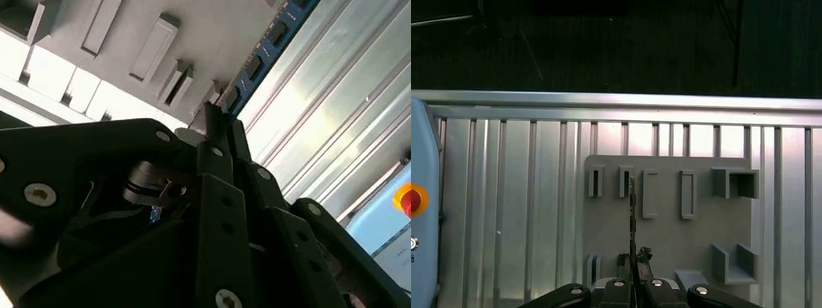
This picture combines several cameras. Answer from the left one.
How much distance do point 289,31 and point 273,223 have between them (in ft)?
0.283

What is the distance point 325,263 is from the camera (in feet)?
0.302

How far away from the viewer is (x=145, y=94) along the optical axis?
0.316 meters

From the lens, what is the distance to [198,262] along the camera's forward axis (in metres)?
0.073

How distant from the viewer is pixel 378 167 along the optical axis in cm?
37.1

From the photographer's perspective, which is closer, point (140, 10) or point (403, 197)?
point (140, 10)

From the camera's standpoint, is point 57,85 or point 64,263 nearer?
point 64,263

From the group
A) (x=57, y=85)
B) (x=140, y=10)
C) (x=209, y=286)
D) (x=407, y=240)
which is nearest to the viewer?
(x=209, y=286)

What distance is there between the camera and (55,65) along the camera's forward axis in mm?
308

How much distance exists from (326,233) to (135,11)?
23.2 centimetres

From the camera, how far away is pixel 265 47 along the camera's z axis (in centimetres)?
16.0

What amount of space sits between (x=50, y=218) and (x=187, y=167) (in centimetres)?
5.5

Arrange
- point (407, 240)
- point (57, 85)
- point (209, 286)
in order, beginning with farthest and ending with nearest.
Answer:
point (407, 240)
point (57, 85)
point (209, 286)

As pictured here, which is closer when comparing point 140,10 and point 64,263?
point 64,263

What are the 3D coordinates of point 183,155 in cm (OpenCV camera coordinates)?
(-0.8, 0.1, 12.2)

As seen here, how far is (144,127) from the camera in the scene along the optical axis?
0.116 m

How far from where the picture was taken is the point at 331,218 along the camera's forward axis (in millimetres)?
127

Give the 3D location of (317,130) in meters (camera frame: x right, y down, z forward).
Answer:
(0.107, -0.023, 0.348)

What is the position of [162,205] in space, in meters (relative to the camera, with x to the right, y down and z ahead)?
(-0.014, 0.016, 0.114)

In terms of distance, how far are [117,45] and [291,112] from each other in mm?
166

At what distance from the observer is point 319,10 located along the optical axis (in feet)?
0.949

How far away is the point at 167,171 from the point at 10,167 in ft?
0.154

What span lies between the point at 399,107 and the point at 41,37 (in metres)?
0.314
